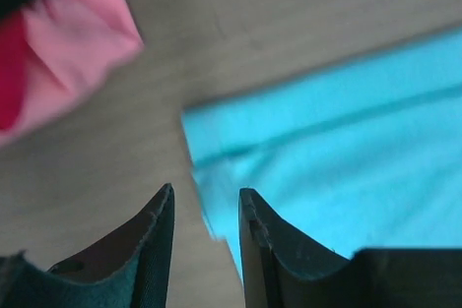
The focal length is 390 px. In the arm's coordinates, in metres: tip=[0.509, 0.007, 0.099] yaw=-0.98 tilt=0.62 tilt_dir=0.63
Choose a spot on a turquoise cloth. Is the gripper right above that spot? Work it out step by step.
Turquoise cloth: pixel (399, 147)
Where the gripper would land: (213, 142)
Error right in the image ~ 0.108 m
Error up in the image ~ -0.002 m
Image right, in the arm's axes = (cos(yaw), sin(yaw)) = (cos(-0.98), sin(-0.98)) = (0.557, -0.830)
Image up, in the arm's axes = (-sin(yaw), cos(yaw)) = (0.830, 0.557)
Move = error right * image right + error up * image up = 0.108 * (0.557, -0.830) + (-0.002) * (0.830, 0.557) = (0.058, -0.091) m
Goal = tip + move = (0.509, 0.007) + (0.058, -0.091) = (0.567, -0.084) m
Distance to move = sqrt(0.058**2 + (-0.091)**2) = 0.108 m
Lined up (within 0.02 m)? 0.108 >= 0.02, so no
